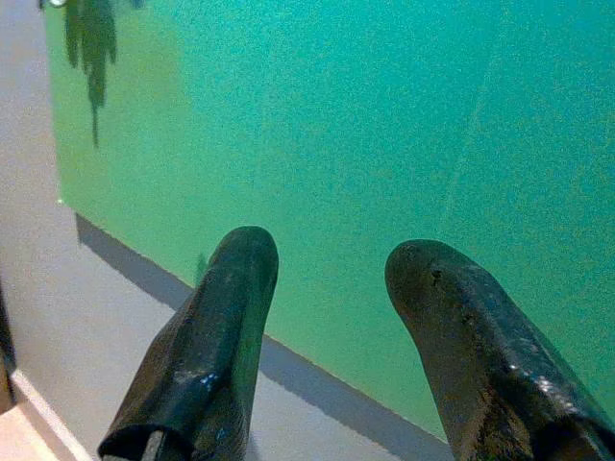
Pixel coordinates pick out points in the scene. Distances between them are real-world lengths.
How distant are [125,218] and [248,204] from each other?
165 mm

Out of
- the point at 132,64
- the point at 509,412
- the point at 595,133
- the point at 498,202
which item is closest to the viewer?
the point at 509,412

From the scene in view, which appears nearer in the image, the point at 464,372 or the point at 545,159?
the point at 464,372

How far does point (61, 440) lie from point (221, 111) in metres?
0.867

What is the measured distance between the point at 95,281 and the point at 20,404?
26.29 inches

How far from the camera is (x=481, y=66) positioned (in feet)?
0.496

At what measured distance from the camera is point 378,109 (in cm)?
18.1

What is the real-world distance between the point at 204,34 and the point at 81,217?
11.69 inches

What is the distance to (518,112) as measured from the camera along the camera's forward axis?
148 mm

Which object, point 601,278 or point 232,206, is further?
point 232,206

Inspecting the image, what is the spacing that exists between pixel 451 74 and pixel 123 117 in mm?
260

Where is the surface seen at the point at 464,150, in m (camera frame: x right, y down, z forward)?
(0.066, -0.032, 0.162)

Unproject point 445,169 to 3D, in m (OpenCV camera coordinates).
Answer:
(0.060, -0.025, 0.169)

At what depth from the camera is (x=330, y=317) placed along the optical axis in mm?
227

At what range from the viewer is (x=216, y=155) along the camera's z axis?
25.4cm

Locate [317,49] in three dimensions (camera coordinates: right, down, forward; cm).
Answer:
(0.5, -8.8, 19.2)

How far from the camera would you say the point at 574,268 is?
14.9 centimetres

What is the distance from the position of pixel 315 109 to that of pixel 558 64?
107 mm

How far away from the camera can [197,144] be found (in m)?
0.263

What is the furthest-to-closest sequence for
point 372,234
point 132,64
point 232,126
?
point 132,64, point 232,126, point 372,234

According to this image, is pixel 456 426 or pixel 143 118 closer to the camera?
pixel 456 426

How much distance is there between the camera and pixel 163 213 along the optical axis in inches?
12.18

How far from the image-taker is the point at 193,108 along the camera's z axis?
0.841 ft
